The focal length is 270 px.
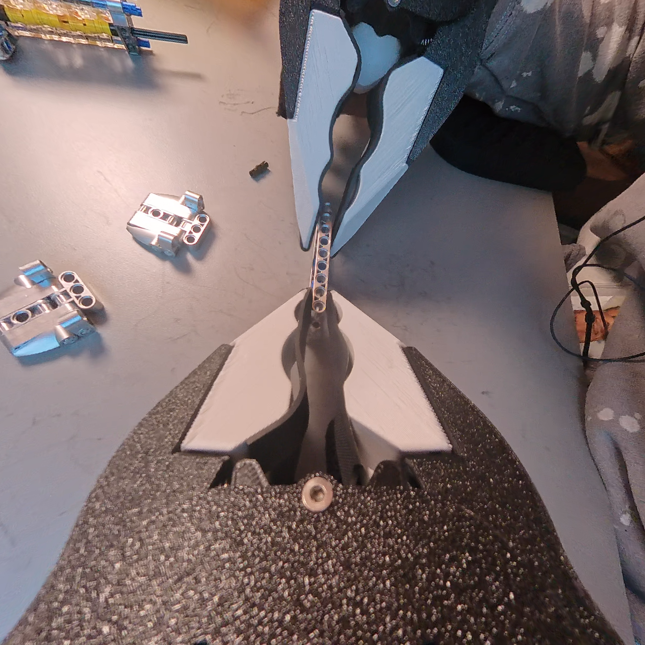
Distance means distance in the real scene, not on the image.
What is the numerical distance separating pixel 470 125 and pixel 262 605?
12.96 inches

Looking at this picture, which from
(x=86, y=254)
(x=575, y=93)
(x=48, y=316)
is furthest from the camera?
(x=575, y=93)

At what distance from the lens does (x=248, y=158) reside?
19.9 centimetres

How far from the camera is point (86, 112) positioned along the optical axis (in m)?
0.179

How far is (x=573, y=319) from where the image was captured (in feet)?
0.734

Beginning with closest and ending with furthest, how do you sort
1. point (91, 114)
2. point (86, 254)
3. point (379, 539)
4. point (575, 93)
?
point (379, 539) → point (86, 254) → point (91, 114) → point (575, 93)

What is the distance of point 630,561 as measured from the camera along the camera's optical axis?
0.171 metres

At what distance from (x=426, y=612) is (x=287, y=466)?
0.110m

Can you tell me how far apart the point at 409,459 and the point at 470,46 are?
0.178 meters

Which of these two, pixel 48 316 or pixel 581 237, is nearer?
pixel 48 316

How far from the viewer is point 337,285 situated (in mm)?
182

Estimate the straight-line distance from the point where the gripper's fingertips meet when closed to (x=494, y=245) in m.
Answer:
0.175

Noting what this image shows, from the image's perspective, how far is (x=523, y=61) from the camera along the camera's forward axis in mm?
205

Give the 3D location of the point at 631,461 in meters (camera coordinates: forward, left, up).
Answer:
(0.166, -0.189, -0.085)

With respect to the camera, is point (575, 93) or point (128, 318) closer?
point (128, 318)

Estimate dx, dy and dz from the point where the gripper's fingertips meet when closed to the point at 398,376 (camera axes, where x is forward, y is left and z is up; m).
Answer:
(-0.068, -0.024, -0.031)

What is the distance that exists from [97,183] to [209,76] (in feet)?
0.436

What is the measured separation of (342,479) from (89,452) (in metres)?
0.119

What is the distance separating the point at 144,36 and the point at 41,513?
0.294 meters

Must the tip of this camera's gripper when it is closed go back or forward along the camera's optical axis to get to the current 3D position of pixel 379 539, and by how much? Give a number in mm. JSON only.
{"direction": "back", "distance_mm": 107}

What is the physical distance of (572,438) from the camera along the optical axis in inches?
7.30

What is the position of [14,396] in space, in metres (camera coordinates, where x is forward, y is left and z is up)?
(0.122, 0.138, -0.033)

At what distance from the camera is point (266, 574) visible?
42mm

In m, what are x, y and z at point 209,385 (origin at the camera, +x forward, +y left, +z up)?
(0.080, 0.033, -0.019)

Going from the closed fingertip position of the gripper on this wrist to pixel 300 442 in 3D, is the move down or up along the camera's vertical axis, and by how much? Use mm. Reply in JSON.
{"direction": "down", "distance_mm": 77}

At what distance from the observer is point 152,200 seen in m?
0.162

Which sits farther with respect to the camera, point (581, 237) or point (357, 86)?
point (581, 237)
